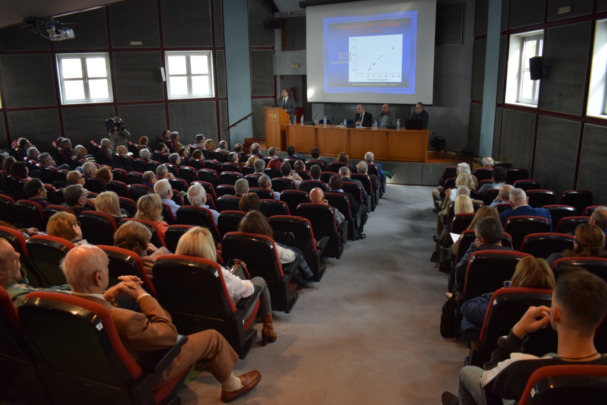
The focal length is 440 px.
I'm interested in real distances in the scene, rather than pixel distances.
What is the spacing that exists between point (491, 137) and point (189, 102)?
864 centimetres

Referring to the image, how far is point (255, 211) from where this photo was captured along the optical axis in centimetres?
358

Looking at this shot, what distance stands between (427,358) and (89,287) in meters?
2.34

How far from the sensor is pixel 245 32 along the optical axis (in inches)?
542

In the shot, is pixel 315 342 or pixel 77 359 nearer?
pixel 77 359

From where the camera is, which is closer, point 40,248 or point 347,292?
point 40,248

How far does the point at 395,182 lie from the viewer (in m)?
10.2

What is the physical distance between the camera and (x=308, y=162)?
8094 millimetres

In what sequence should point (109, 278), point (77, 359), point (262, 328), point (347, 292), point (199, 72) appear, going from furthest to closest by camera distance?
point (199, 72), point (347, 292), point (262, 328), point (109, 278), point (77, 359)

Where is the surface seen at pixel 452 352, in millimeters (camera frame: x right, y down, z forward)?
(1119, 1126, 3314)

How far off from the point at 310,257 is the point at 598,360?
285 cm

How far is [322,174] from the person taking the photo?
707 centimetres

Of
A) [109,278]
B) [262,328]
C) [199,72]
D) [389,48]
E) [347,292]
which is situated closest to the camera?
[109,278]

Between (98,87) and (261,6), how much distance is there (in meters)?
5.48

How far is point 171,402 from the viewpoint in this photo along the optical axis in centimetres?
240

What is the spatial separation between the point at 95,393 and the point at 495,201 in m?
4.59

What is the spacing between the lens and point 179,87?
44.8 feet

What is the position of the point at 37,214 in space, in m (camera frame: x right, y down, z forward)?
(-2.84, 0.13, 4.70)

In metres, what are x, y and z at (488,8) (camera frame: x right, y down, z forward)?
(4.15, -4.35, 9.90)

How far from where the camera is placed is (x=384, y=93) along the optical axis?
11.7 metres

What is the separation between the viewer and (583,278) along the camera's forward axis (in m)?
1.69

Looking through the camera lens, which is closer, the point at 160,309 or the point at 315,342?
the point at 160,309

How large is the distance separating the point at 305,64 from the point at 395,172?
18.0ft
